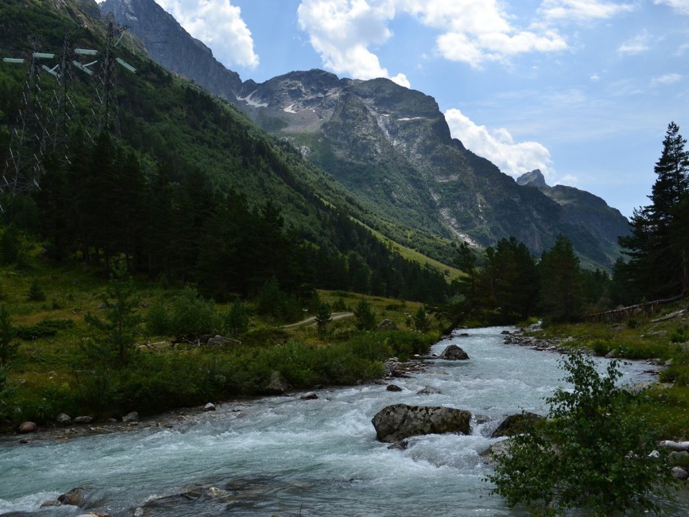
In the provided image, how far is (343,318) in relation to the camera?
58.4 metres

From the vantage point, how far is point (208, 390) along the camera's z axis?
24891mm

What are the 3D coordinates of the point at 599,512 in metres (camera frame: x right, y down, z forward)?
(4.38, 4.35, 7.89)

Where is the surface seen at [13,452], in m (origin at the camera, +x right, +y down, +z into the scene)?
(-11.78, 6.93, 16.87)

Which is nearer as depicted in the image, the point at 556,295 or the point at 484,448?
the point at 484,448

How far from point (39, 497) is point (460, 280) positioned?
227 feet

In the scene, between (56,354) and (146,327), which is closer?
(56,354)

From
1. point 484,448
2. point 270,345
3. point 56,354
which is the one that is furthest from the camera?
point 270,345

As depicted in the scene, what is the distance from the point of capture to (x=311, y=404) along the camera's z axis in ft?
78.9

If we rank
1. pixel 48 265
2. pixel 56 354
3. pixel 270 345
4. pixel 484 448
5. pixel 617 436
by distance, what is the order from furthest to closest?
1. pixel 48 265
2. pixel 270 345
3. pixel 56 354
4. pixel 484 448
5. pixel 617 436

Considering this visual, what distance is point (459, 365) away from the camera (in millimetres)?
36266

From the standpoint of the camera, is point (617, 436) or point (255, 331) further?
point (255, 331)

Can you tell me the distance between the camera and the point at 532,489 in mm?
8886

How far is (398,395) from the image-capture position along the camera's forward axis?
82.0ft

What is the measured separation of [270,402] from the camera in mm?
24909

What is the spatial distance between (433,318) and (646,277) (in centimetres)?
2999

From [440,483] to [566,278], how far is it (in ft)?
179

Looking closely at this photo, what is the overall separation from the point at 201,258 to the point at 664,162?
62373 millimetres

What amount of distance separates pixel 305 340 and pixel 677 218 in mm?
44475

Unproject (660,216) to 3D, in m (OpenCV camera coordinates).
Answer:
(41.09, -5.40, 59.59)

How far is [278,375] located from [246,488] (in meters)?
14.8

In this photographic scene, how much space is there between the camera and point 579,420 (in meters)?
9.05

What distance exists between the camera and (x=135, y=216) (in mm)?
64811
